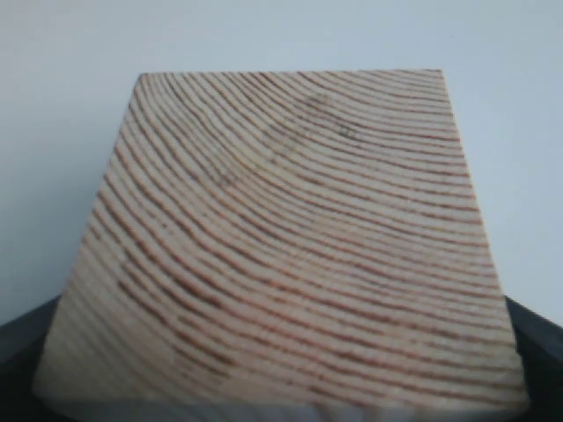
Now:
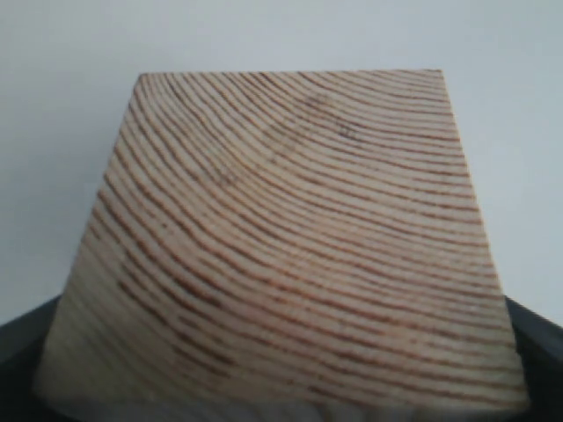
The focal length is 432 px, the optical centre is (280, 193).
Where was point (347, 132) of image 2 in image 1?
moved
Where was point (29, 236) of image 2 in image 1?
out of view
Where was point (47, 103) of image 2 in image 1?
out of view
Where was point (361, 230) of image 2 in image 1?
moved
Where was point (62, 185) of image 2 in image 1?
out of view
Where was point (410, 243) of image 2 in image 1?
moved
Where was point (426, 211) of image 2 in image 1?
moved
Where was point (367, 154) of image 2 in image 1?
moved
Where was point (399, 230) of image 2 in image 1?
moved
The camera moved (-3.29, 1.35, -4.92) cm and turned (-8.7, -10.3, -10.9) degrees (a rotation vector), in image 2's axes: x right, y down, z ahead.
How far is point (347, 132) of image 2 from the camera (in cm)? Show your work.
Same point in image 1: it moved, so can't triangulate
Depth: about 8.1 cm
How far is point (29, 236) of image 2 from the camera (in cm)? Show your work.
Same point in image 1: out of view, so can't triangulate
Depth: about 24.8 cm
